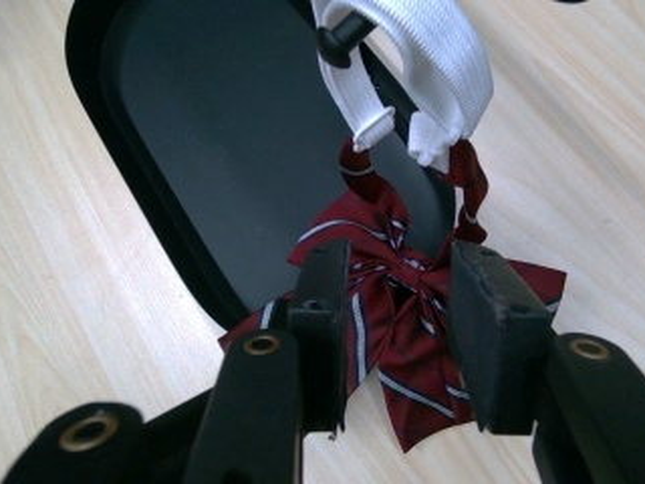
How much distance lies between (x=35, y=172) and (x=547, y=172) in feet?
1.074

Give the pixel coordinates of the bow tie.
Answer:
(404, 333)

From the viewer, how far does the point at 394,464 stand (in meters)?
0.224

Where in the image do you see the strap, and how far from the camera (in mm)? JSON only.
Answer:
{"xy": [434, 69], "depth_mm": 78}

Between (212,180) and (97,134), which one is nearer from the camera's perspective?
(212,180)

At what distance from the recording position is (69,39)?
0.962 ft

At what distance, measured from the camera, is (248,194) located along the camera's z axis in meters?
0.270

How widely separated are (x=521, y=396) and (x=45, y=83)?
367 mm

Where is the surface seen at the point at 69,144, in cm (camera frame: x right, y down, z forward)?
(-17.0, -6.6, 30.8)

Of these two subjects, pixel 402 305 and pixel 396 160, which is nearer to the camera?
pixel 402 305

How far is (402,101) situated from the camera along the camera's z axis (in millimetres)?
259

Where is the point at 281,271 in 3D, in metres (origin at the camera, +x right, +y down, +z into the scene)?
(-0.023, 0.017, 0.255)

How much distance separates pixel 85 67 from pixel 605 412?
1.135 ft

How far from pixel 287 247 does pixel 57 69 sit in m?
0.220

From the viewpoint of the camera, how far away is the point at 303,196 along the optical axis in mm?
262

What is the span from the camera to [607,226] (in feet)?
0.740

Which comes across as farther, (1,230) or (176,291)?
(1,230)

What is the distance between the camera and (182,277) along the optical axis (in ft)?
0.883

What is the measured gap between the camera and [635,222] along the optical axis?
22.3cm
